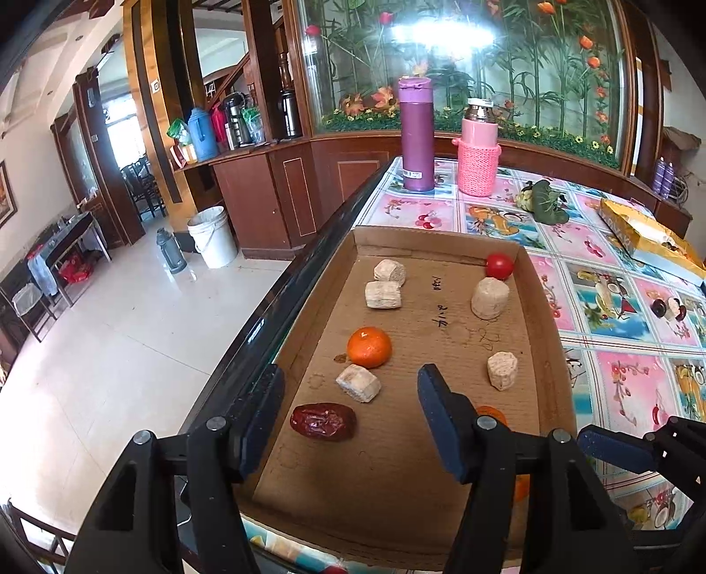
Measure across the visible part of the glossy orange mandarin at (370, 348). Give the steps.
Actual size: about 3.5 cm
Endpoints: (346, 348), (392, 348)
Size in pixels = 392 - 346 = 46 px
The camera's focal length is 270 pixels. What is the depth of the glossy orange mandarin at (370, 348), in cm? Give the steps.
Distance from the camera = focal length * actual size / size in pixels = 270 * 3.5 / 46 = 20.5 cm
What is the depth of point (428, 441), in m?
0.162
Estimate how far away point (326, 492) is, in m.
0.143
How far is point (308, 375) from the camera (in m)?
0.215
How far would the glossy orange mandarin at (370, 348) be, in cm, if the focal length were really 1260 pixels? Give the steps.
Distance from the camera = focal length * actual size / size in pixels = 1260 * 3.5 / 46 = 95.9 cm
